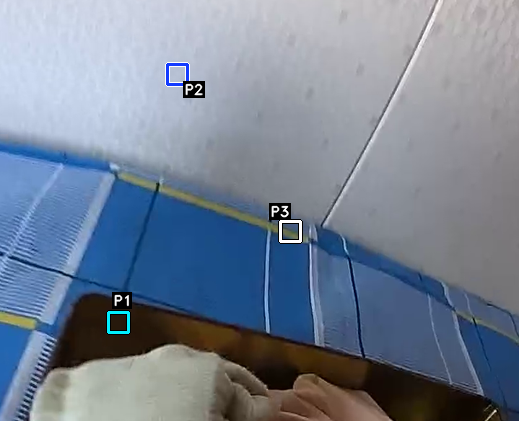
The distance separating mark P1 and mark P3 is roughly 0.226 m.
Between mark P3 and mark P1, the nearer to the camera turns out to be mark P1.
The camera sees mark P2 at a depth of 0.376 m.
